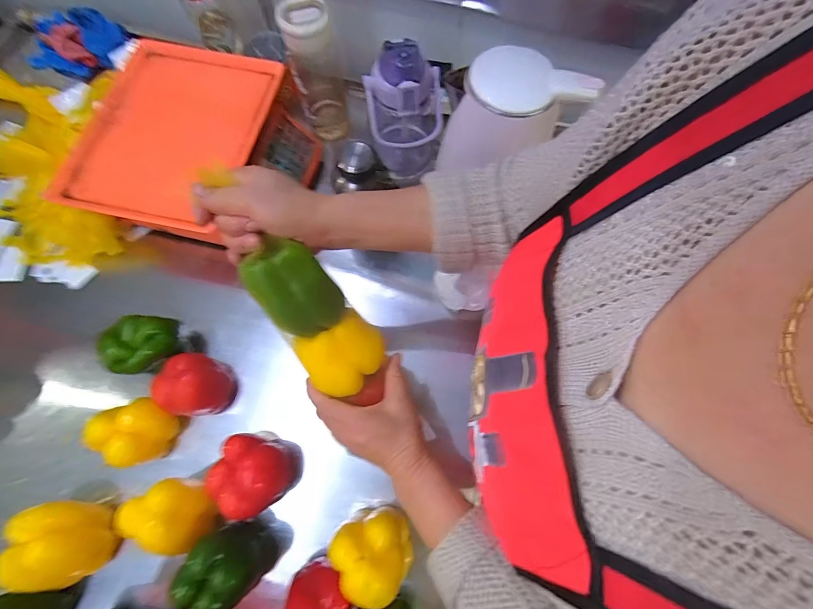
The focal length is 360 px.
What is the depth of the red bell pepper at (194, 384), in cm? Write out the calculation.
Edges: (150, 386), (238, 386)
Real span ~ 11.5 cm
Span in the image = 238 - 150 = 88 px
Distance = focal length * real span / span in the image = 360 * 11.5 / 88 = 47.0 cm
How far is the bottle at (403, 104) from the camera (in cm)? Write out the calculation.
Edges: (389, 40), (410, 185)
Real span ~ 23.0 cm
Span in the image = sqrt((410 - 389)**2 + (185 - 40)**2) = 147 px
Distance = focal length * real span / span in the image = 360 * 23.0 / 147 = 56.3 cm
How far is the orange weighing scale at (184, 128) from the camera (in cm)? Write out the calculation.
Edges: (92, 114), (317, 174)
Real span ~ 36.4 cm
Span in the image = sqrt((317 - 92)**2 + (174 - 114)**2) = 233 px
Distance = focal length * real span / span in the image = 360 * 36.4 / 233 = 56.2 cm
